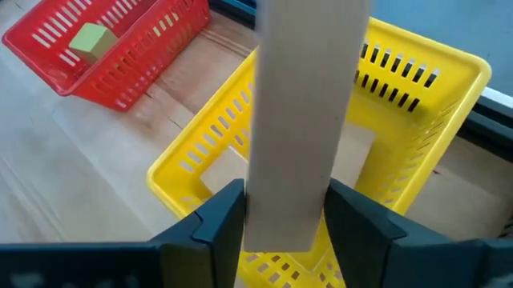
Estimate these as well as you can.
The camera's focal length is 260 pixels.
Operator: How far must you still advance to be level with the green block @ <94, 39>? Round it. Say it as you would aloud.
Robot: six inches
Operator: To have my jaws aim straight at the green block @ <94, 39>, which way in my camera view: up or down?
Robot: up
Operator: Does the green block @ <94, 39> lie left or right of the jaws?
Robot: left
